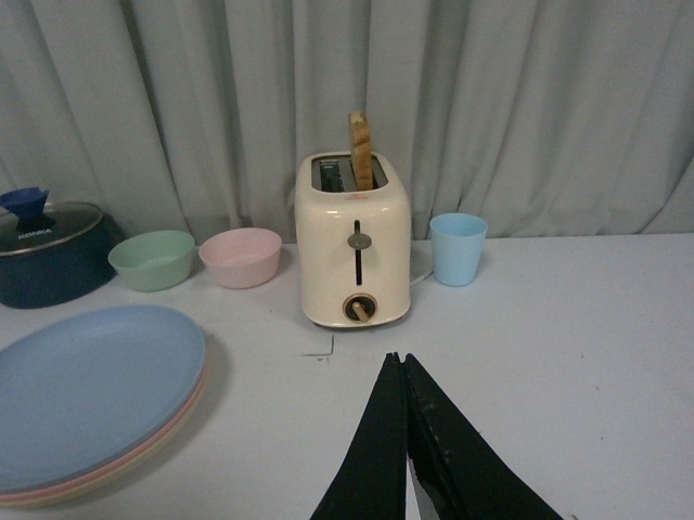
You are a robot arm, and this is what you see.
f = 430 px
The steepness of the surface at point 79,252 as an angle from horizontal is 89 degrees.
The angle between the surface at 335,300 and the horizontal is 87 degrees.
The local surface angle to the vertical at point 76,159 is 4 degrees.
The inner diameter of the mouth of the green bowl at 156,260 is 4 in.
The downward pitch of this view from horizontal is 30 degrees.
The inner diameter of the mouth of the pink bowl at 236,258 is 4 in.
